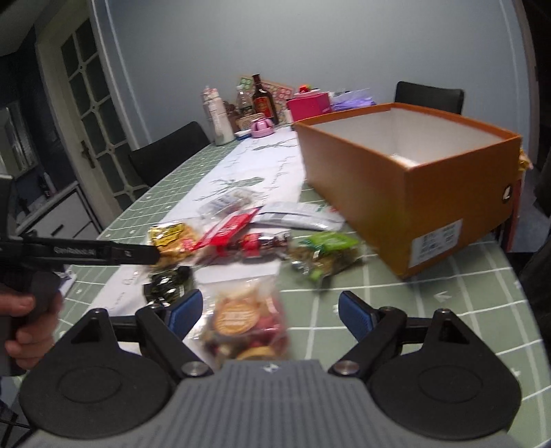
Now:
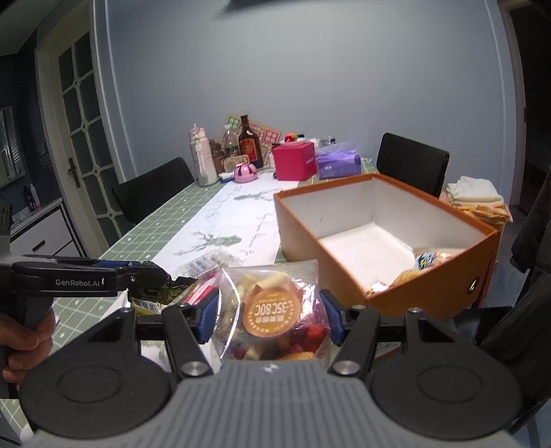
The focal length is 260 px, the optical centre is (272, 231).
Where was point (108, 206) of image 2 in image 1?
[124, 181]
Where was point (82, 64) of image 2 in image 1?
[86, 49]
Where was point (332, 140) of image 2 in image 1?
[347, 92]
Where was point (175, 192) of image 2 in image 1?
[192, 154]
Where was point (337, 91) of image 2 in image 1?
[346, 45]
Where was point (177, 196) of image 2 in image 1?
[195, 156]
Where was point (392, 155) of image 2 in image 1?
[408, 100]
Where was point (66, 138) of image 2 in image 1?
[77, 122]
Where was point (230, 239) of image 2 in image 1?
[252, 180]
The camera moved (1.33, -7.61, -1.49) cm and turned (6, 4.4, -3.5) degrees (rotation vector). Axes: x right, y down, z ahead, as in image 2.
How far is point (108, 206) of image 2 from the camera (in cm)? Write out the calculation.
In image 1: (124, 181)
Lens distortion: too large to triangulate
Estimated depth: about 168.0 cm
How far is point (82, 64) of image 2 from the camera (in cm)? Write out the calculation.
In image 1: (86, 49)
Lens distortion: too large to triangulate
Estimated depth: about 115.3 cm
